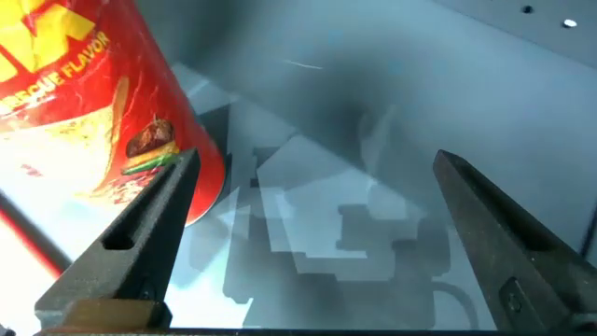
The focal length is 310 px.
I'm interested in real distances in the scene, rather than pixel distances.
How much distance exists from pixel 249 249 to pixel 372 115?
4.47 inches

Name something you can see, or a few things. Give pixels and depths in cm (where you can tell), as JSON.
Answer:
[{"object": "perforated back panel", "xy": [550, 14]}, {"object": "red chip can", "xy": [93, 111], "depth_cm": 9.7}, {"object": "grey shelf", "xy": [374, 103], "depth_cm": 20.1}]

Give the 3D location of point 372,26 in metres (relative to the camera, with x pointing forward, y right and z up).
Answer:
(0.228, 0.057, 0.106)

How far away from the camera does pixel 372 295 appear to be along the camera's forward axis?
0.522 feet

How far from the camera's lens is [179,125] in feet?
0.426

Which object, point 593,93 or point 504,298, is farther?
point 593,93

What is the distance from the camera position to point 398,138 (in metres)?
0.190

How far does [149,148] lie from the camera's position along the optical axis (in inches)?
4.71

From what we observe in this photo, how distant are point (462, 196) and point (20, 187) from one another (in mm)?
247

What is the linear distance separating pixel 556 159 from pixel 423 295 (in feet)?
0.374

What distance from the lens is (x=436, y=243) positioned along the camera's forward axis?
0.546 ft

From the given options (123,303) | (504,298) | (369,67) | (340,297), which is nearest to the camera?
(123,303)

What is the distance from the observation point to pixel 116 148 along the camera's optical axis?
4.32 inches

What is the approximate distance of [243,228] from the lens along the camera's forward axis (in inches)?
6.95

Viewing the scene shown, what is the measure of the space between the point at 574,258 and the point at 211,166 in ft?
0.476

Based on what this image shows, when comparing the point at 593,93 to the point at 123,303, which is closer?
the point at 123,303

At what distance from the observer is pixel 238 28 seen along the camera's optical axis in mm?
238

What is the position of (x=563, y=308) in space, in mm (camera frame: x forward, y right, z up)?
(63, 55, -29)
